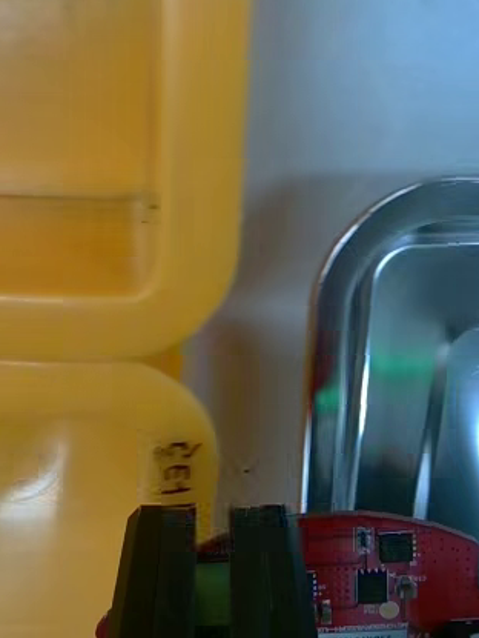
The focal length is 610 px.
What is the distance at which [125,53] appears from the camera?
16.3 cm

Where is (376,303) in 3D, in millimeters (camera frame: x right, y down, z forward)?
(46, -6, 206)

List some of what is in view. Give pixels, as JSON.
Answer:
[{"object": "round red circuit board", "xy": [404, 588]}]

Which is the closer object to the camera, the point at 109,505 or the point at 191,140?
the point at 191,140

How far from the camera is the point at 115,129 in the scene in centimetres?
17.2

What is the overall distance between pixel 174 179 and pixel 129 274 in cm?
2.8

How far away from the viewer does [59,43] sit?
16.1 cm

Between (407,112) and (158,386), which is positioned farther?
(407,112)

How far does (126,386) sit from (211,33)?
7.5 centimetres

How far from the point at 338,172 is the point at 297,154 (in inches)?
0.58

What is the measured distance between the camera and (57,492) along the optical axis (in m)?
0.223

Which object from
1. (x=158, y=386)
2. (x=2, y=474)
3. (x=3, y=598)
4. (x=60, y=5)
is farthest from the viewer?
(x=3, y=598)

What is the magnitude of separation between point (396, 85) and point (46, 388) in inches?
5.22

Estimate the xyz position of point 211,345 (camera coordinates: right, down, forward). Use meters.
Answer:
(-0.010, 0.009, 0.210)

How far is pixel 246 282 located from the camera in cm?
20.1

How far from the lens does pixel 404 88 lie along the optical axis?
179 millimetres

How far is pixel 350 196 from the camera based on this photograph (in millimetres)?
192

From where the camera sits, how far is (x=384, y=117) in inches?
7.16
